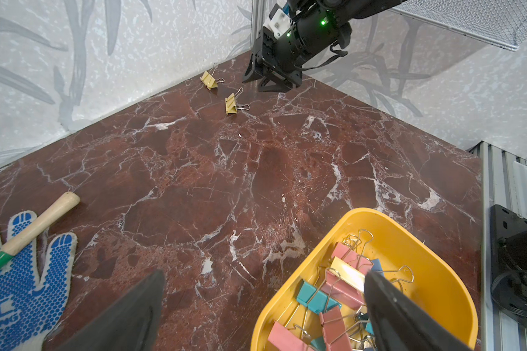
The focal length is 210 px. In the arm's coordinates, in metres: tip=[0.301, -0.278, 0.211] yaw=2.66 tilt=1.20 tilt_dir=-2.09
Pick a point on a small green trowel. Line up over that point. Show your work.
Small green trowel: pixel (34, 226)
Going straight down, the gripper lands at: (245, 330)
Error right in the image ≈ -0.288 m
Error up in the image ≈ 0.101 m
Image right, in the arm's axes = (cos(yaw), sin(yaw)) = (cos(2.66), sin(2.66)) = (-0.886, 0.463)
Image up, in the arm's axes = (-sin(yaw), cos(yaw)) = (-0.463, -0.886)
Move = error right × image right + error up × image up = -0.288 × (-0.886, 0.463) + 0.101 × (-0.463, -0.886) = (0.208, -0.223) m
Target = tip + move = (0.301, -0.278) + (0.208, -0.223) = (0.509, -0.501) m
Distance to move = √(0.208² + (-0.223)²) = 0.305 m
Already lined up (within 0.02 m)? 0.305 ≥ 0.02, so no
